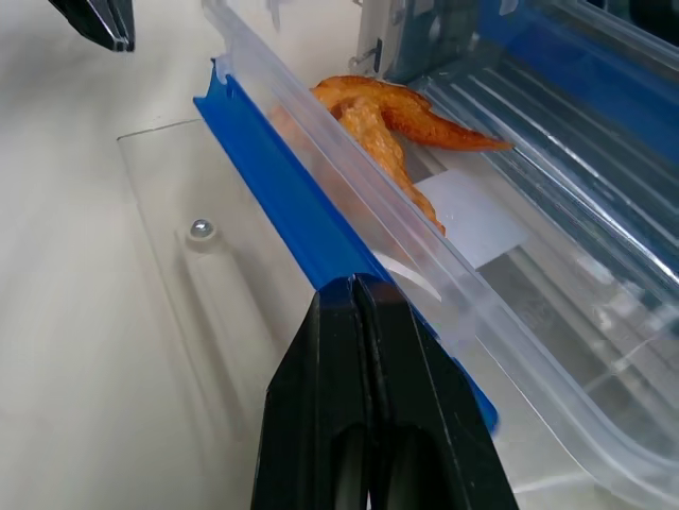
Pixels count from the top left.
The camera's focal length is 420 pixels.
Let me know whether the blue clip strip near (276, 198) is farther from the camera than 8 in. Nope.
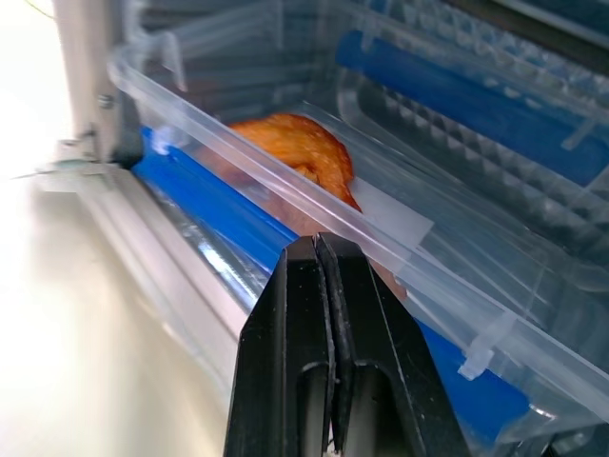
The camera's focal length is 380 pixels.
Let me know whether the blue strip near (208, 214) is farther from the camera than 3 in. Yep.
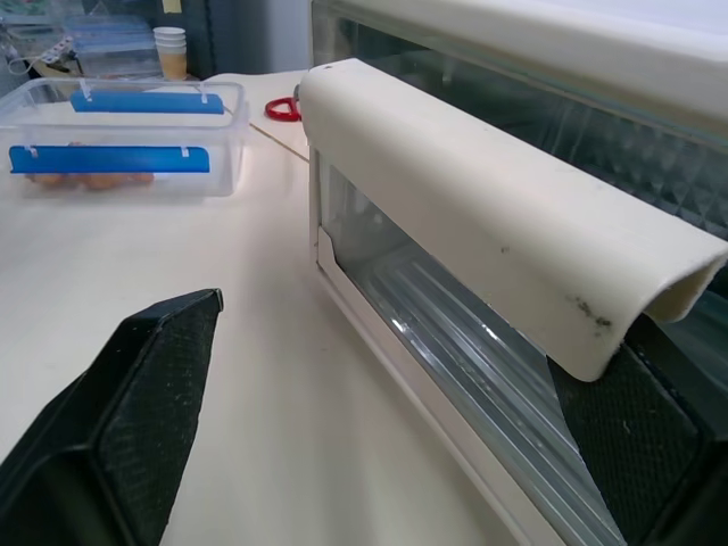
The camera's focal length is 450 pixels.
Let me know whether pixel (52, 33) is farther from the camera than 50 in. Nope.
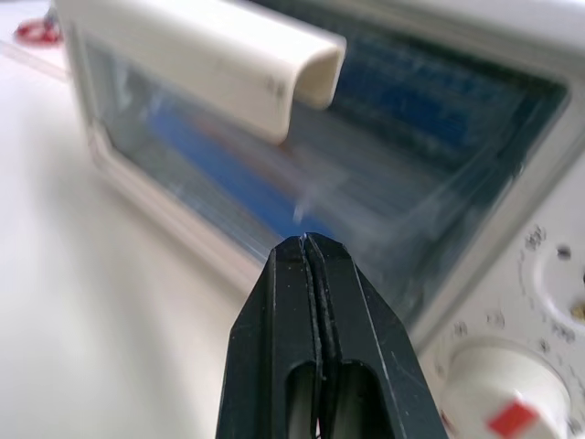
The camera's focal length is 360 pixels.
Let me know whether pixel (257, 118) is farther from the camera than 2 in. Yep.
